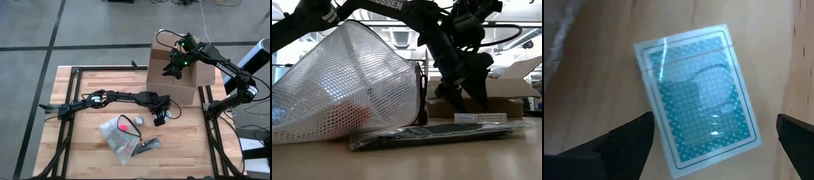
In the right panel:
- Determine whether the sealed card deck @ (698, 95) is positioned to the right of the gripper in the frame.
- No
- Depth estimate for the sealed card deck @ (698, 95), please. Give it in cm.
- About 10.3cm
